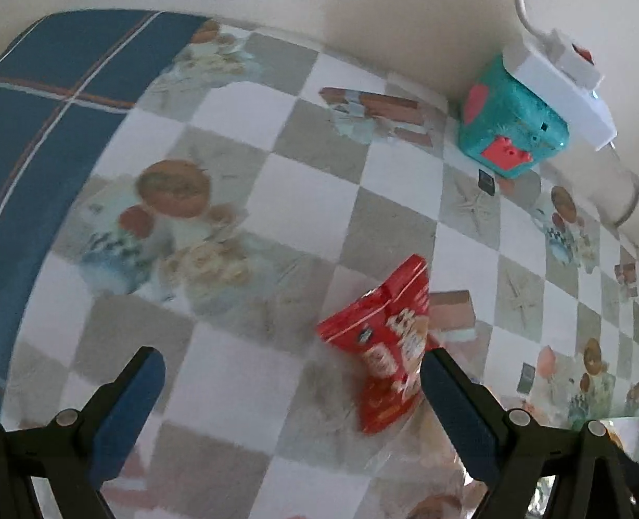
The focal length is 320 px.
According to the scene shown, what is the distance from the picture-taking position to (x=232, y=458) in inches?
6.03

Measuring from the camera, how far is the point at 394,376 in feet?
0.49

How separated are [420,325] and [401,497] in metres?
0.13

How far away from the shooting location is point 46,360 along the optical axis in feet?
0.45

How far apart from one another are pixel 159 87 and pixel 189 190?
10.5 centimetres

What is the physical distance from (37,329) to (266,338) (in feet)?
0.50

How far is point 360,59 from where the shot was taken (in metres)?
0.26

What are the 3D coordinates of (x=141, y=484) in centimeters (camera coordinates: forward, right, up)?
(13.3, -10.2, -13.5)

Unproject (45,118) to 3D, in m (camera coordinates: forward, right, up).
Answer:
(0.177, -0.230, 0.123)

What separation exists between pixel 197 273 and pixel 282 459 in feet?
0.40

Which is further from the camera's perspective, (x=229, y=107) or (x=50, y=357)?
(x=229, y=107)

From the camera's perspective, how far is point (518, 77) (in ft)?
0.58

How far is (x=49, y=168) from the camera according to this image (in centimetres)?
16.9

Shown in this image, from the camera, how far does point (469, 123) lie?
0.804 ft

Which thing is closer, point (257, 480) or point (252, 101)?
point (257, 480)

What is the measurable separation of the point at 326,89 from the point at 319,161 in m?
0.08

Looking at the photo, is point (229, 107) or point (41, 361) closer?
point (41, 361)

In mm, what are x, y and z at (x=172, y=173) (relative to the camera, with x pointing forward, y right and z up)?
(191, -97, 58)

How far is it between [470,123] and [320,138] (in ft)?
0.46

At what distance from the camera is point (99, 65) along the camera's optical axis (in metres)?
0.20

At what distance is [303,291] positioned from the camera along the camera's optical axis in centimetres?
19.1
